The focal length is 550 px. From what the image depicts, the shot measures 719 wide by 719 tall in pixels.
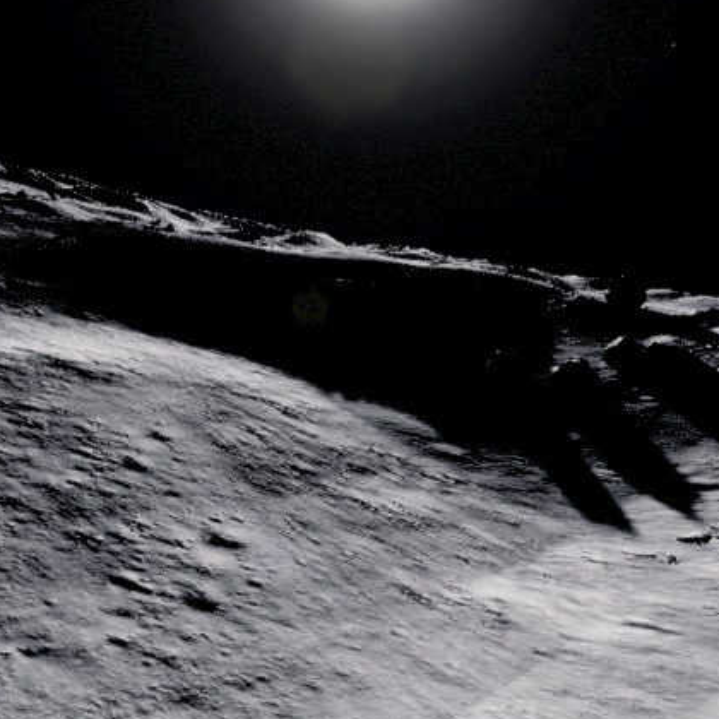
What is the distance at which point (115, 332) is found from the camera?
132ft

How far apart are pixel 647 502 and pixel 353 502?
13.7 meters

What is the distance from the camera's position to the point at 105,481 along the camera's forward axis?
18.5m

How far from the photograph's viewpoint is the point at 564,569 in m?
20.8

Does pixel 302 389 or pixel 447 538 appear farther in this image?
pixel 302 389

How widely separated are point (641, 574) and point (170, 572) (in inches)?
653

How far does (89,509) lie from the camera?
54.7 feet

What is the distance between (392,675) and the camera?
43.2 ft

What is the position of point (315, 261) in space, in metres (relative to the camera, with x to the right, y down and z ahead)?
(-5.92, -11.78, 69.56)

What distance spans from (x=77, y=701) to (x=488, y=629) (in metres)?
11.4

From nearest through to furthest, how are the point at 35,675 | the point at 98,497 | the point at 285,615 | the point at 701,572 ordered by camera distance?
the point at 35,675 < the point at 285,615 < the point at 98,497 < the point at 701,572

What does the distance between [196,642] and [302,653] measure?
2.69 meters

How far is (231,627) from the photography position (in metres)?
13.3

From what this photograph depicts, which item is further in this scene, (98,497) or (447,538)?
(447,538)

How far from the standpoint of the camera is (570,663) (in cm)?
1494

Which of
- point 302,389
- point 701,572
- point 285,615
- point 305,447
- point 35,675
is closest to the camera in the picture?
point 35,675

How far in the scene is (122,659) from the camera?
444 inches

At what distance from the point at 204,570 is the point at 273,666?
4017 mm

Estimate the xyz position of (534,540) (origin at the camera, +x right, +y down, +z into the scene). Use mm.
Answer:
(7010, 7526, 22785)

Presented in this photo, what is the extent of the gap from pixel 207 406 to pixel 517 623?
18.0 meters

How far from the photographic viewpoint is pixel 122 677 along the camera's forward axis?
35.6 feet

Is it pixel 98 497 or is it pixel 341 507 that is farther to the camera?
pixel 341 507

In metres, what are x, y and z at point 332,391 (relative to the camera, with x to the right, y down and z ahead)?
(-2.03, 2.37, 37.32)
